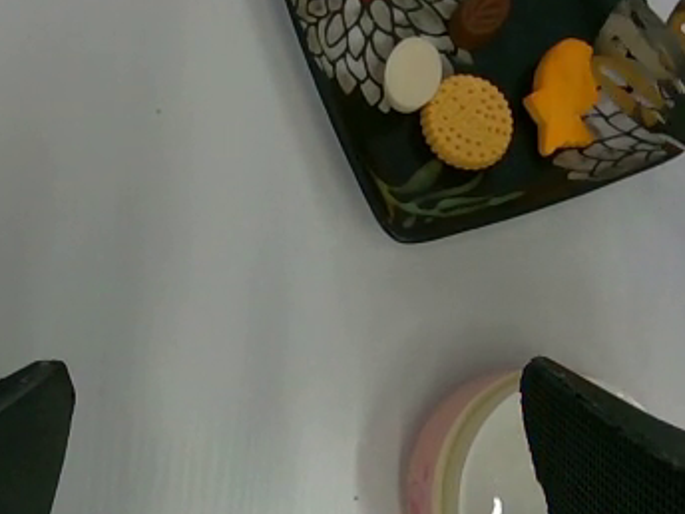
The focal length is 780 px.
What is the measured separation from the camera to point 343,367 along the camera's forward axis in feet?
1.200

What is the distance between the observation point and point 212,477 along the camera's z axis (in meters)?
0.339

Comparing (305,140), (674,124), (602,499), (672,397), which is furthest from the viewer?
(672,397)

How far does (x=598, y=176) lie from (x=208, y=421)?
22.6 cm

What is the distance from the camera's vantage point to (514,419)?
1.192ft

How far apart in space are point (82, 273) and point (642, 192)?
0.972 feet

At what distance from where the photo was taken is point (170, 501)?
0.332 meters

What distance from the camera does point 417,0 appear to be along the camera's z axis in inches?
15.83

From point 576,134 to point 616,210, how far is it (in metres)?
0.051

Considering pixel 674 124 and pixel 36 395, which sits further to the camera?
pixel 674 124

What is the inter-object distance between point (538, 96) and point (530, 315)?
4.33 inches

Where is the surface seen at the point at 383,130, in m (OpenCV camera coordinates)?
(0.019, -0.061, 0.380)

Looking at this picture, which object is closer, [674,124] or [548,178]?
[674,124]

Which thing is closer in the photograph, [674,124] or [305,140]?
[674,124]

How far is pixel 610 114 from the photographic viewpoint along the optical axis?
0.422 metres

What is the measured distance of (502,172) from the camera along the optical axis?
39.6 cm

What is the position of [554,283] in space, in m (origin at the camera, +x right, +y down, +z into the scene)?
(0.108, 0.014, 0.408)

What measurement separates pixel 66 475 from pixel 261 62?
0.692 feet

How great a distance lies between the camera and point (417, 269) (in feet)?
1.265

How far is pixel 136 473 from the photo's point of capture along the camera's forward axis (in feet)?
1.081

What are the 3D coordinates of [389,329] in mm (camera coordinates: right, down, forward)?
(22, 35, 376)

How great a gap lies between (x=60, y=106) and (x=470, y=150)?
194 mm

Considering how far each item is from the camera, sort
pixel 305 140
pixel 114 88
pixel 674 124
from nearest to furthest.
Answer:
pixel 674 124 < pixel 114 88 < pixel 305 140
